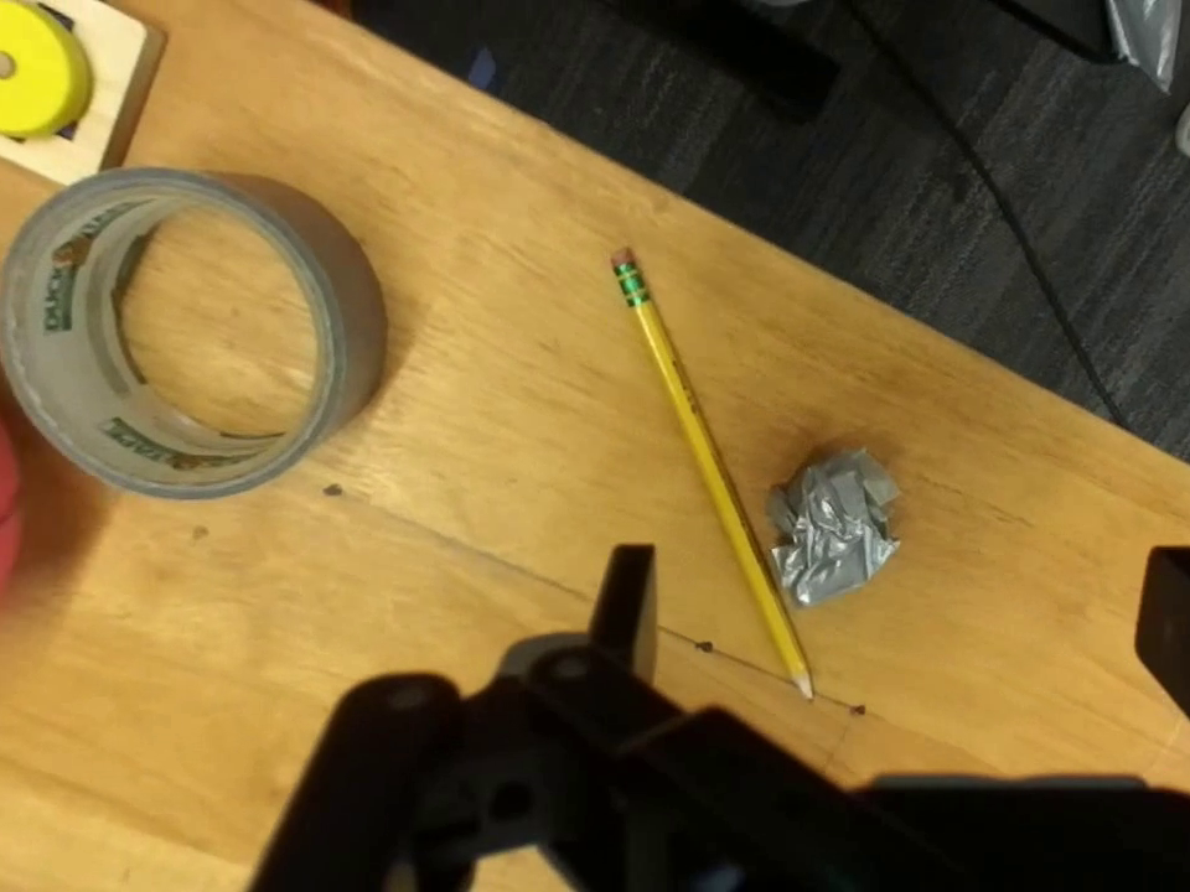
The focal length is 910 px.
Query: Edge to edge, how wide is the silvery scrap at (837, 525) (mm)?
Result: ~48 millimeters.
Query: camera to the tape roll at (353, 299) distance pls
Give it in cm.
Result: ~27.0 centimeters.
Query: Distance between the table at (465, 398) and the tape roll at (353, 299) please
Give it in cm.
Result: ~5.4 centimeters.
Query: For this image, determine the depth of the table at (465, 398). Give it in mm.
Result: ~312 millimeters.
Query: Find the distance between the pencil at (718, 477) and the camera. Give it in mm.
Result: ~323 millimeters.
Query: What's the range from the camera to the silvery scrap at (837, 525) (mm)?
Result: ~317 millimeters.
